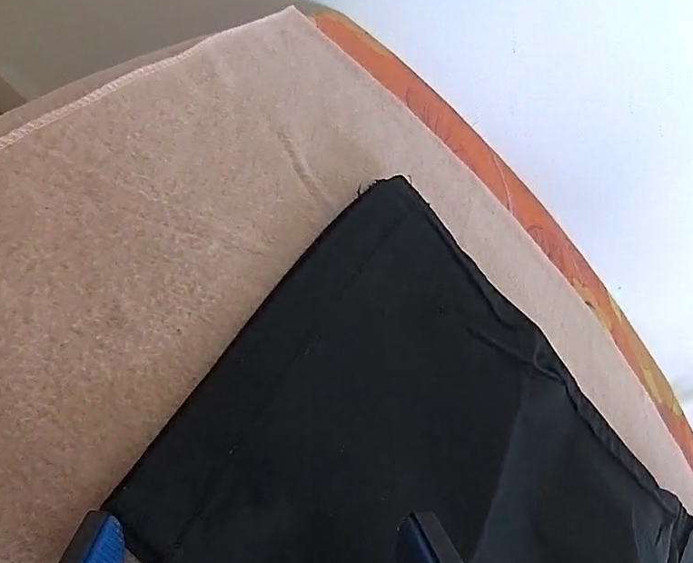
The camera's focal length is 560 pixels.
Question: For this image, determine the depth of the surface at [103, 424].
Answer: 11.7 centimetres

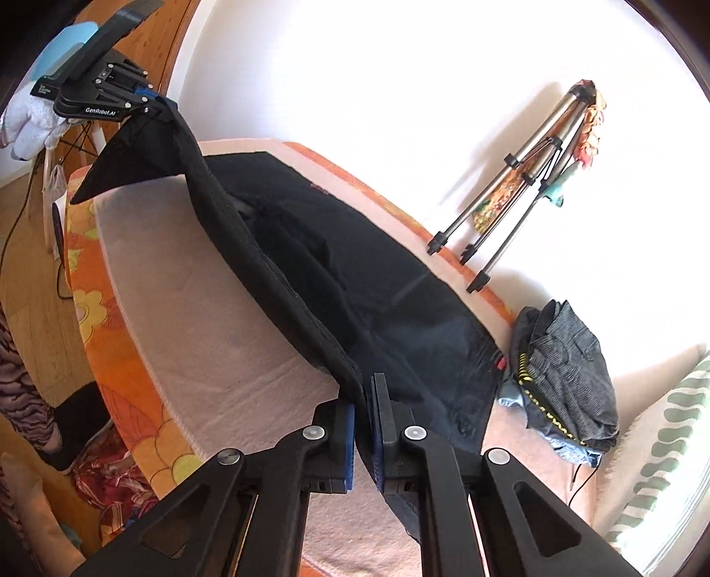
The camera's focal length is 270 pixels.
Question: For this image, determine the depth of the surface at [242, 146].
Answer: 55.4 centimetres

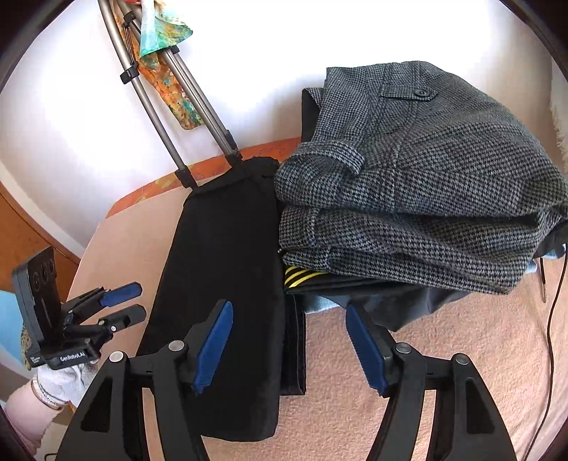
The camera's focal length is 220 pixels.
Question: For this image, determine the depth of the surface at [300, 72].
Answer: 25.2 centimetres

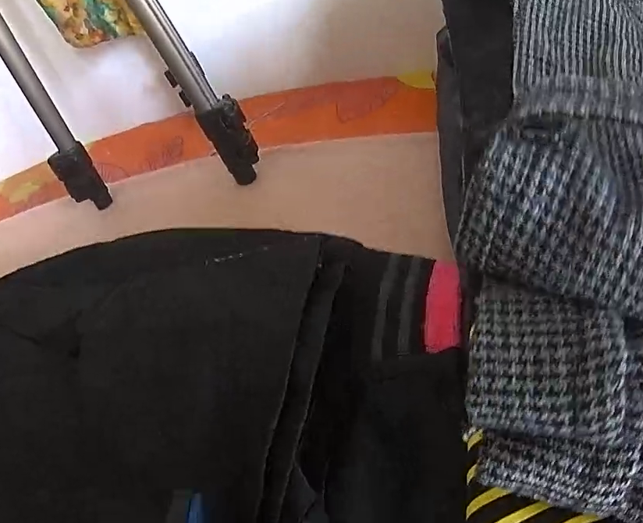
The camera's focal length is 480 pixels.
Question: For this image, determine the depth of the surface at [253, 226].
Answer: 22.8 centimetres

